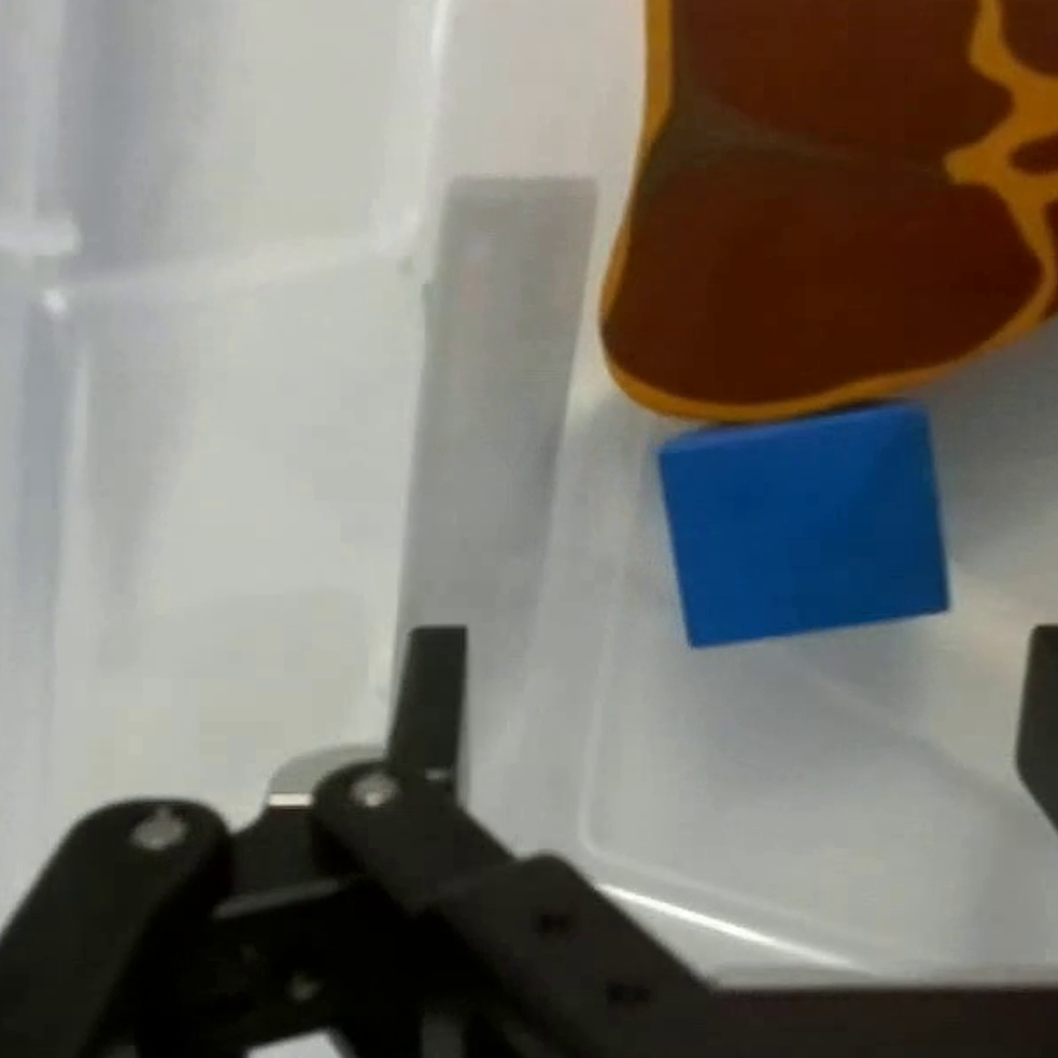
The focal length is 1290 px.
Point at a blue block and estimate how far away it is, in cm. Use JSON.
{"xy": [806, 529], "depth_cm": 18.0}
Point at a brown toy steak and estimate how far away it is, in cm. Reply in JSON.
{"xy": [827, 200], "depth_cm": 17.2}
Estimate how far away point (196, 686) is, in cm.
27.5
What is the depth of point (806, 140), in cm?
17.1
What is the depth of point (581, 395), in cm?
21.2
